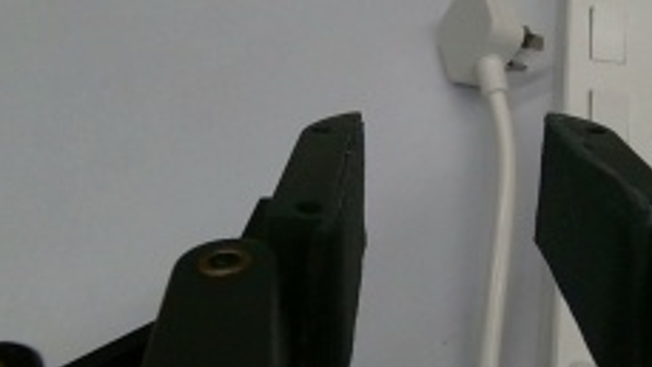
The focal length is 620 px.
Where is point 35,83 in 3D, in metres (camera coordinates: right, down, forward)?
(-0.126, -0.044, 0.290)

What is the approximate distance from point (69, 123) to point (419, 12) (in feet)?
0.53

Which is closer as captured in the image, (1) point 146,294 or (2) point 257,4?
(1) point 146,294

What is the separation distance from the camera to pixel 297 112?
0.27 metres

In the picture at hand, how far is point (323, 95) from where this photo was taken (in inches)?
10.53

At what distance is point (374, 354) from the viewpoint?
21.2 centimetres

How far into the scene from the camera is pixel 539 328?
205 millimetres

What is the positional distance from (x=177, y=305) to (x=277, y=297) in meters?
0.01

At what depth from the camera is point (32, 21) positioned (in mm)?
309

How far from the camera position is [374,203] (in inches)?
9.42

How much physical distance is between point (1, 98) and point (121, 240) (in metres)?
0.10

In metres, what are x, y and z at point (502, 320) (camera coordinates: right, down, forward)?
(0.058, 0.045, 0.197)

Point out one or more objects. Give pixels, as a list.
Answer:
- white cable [502,246]

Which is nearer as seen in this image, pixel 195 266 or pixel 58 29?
pixel 195 266

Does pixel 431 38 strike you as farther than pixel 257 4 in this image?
No

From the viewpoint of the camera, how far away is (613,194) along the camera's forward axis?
80 millimetres

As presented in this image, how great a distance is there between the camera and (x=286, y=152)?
0.840 ft

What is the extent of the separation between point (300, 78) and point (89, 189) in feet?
0.31
